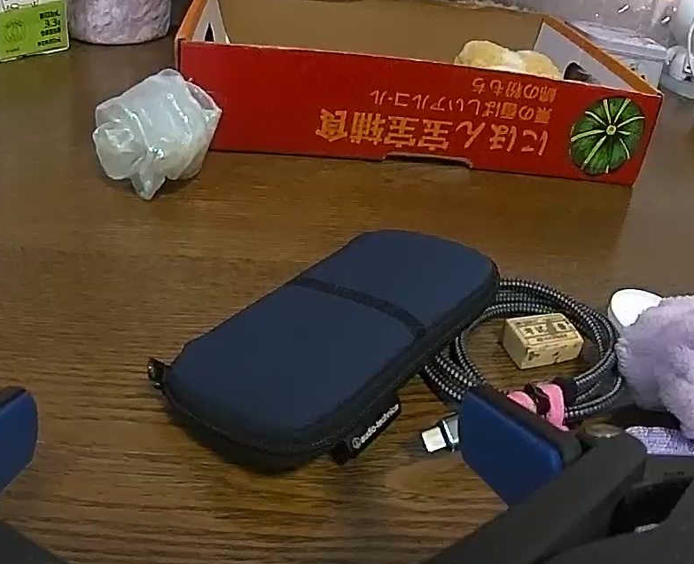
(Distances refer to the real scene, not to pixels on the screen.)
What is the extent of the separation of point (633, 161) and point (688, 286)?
0.407 feet

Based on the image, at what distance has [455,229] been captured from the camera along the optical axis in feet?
1.188

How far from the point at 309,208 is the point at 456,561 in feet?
0.982

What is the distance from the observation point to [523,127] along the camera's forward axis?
0.409 metres

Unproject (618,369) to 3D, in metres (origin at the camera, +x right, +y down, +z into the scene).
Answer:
(0.108, 0.035, 0.246)

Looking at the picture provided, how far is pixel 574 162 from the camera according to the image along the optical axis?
42.9cm

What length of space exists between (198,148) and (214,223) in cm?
4.1

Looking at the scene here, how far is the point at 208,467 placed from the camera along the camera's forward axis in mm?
211

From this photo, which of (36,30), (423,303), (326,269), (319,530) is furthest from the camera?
(36,30)

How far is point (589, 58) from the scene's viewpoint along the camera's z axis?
1.654 feet

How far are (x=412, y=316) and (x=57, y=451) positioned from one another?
5.20 inches

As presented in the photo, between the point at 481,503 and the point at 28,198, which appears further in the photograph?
the point at 28,198

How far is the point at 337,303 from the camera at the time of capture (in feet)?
0.783

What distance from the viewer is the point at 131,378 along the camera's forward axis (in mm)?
238

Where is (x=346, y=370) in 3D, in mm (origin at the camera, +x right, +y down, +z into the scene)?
(0, 28, 213)

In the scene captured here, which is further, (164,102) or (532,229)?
(532,229)

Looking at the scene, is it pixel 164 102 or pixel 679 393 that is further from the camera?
pixel 164 102

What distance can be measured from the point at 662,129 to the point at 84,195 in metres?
0.512

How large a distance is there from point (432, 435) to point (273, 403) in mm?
56

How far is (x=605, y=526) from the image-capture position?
86 mm

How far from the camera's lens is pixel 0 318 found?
251mm

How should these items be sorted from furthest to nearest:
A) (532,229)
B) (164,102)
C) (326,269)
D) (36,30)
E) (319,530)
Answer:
1. (36,30)
2. (532,229)
3. (164,102)
4. (326,269)
5. (319,530)

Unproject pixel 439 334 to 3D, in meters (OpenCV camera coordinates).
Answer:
(0.033, 0.019, 0.236)
